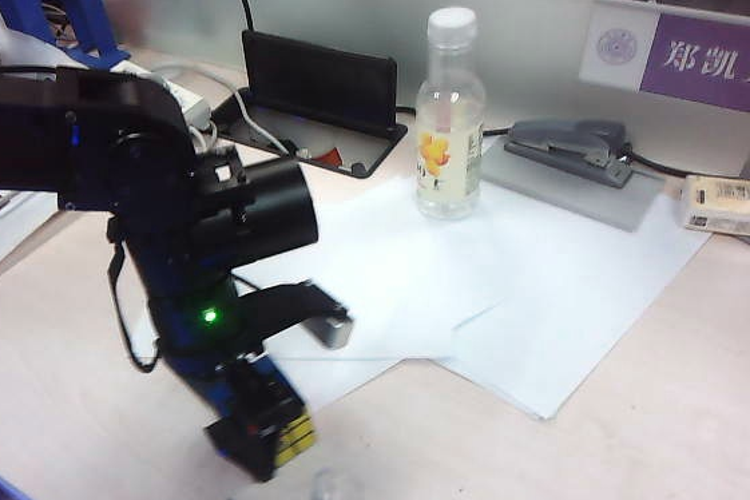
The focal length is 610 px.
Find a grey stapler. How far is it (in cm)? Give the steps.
Position in the image: (584, 147)
Edge pixels: (519, 123), (620, 156)
Span in the image = sqrt((620 - 519)**2 + (156 - 123)**2) = 106 px
Actual span ~ 11.6 cm
Depth = focal length * actual span / span in the image = 610 * 11.6 / 106 = 66.8 cm
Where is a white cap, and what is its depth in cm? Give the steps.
Position in the image: (451, 28)
Edge pixels: (428, 27), (476, 27)
Span in the image = 476 - 428 = 48 px
Actual span ~ 4.1 cm
Depth = focal length * actual span / span in the image = 610 * 4.1 / 48 = 52.1 cm
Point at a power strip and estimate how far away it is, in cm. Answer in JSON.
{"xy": [195, 108], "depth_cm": 78.1}
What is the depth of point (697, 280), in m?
0.566
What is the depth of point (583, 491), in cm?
44.5
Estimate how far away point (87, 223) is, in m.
0.711
